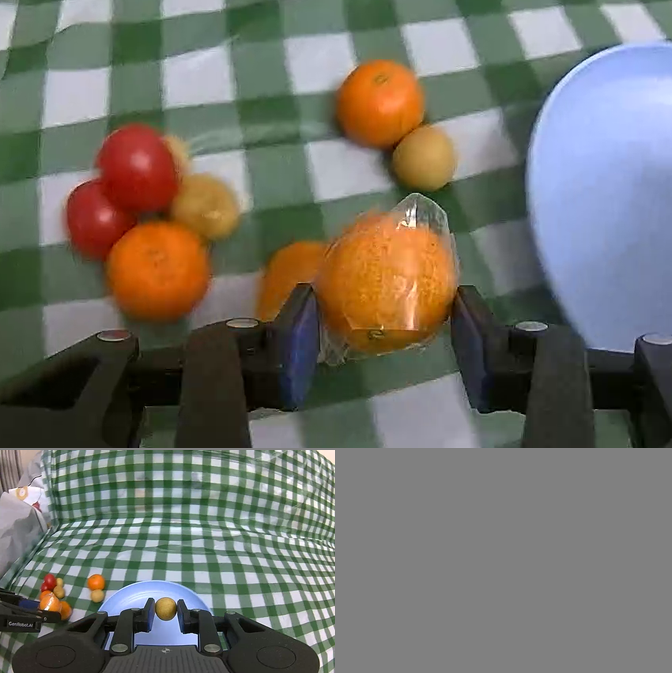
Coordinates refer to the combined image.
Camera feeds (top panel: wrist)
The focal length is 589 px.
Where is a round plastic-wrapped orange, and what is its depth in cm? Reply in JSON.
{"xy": [388, 290], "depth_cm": 13.9}
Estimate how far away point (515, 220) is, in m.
0.26
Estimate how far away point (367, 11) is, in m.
0.31
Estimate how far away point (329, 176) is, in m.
0.26
